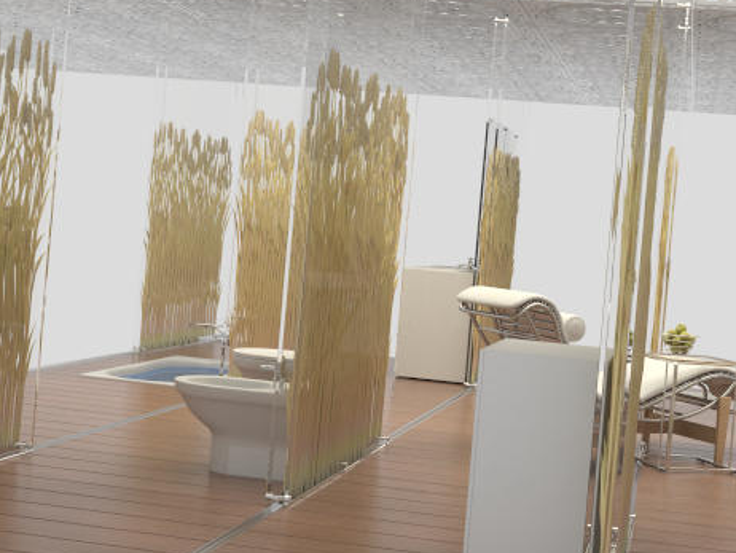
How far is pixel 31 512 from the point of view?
4.85m

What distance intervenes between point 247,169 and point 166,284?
2.53 metres

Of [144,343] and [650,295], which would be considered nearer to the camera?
[650,295]

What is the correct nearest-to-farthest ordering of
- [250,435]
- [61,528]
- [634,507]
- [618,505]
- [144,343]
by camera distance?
1. [618,505]
2. [61,528]
3. [634,507]
4. [250,435]
5. [144,343]

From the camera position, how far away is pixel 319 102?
17.1 ft

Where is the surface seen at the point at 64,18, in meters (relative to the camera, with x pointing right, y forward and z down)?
(-1.26, 5.89, -1.08)

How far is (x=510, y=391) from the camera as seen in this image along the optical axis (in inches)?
162

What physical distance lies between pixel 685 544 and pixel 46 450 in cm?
270

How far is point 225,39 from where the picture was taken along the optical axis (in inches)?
457

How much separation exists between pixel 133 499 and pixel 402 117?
7.70 feet

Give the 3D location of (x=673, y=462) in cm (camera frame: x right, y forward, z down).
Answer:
(155, 717, 95)

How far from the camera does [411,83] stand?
22.2 feet

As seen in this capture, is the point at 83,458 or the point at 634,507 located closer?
the point at 634,507

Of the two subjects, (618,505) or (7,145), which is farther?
(7,145)

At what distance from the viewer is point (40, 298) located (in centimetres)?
593

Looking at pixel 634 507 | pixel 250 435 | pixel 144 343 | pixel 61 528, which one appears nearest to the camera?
pixel 61 528

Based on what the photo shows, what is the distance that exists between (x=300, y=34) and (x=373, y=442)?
3569 millimetres

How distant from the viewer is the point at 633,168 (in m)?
3.82

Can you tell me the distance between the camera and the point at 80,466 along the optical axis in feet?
18.9

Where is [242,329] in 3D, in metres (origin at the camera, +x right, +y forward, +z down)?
(-0.76, 8.66, 0.32)

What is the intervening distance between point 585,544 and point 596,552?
0.43 meters

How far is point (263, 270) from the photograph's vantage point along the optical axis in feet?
29.4

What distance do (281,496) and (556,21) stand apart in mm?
6556
